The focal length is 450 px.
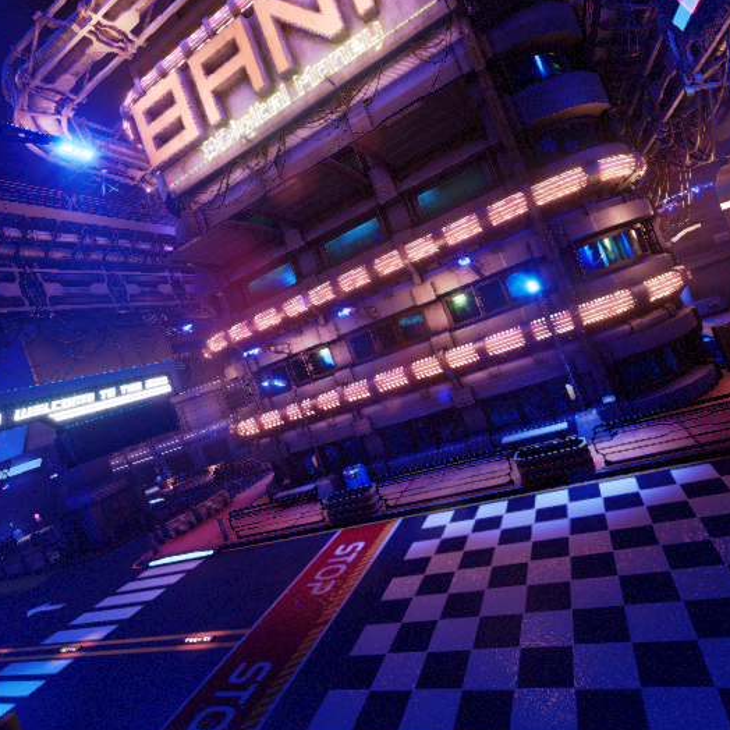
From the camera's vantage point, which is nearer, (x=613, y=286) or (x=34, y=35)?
(x=613, y=286)

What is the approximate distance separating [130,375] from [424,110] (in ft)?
39.7

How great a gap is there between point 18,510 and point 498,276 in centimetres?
5940

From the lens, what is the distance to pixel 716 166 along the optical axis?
31141 mm

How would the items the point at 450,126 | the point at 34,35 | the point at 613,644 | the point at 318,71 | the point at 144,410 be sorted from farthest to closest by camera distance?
the point at 34,35 → the point at 318,71 → the point at 450,126 → the point at 144,410 → the point at 613,644

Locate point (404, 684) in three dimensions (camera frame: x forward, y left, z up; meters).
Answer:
(8.44, -0.72, -5.78)

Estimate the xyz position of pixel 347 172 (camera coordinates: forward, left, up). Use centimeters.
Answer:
(1699, 68, 756)

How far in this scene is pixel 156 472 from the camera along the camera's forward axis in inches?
2116

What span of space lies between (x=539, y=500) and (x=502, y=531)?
1825mm

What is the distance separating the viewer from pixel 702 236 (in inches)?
1267

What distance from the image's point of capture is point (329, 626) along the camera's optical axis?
11209 mm

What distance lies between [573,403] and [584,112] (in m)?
11.4

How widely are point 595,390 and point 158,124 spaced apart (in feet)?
75.9

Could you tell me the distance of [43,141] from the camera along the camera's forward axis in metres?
9.61

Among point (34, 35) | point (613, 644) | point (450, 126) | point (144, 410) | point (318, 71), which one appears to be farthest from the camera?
point (34, 35)

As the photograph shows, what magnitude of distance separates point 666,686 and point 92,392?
1101 cm

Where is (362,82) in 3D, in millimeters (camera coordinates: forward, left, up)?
(18178, 92, 11933)

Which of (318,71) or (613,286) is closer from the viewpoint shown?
(613,286)

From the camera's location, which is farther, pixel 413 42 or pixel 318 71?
pixel 318 71

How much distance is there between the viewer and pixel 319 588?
13312mm

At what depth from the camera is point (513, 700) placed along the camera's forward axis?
7.28 m

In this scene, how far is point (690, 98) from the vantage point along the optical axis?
17487 mm

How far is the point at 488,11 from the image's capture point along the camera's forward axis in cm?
1519
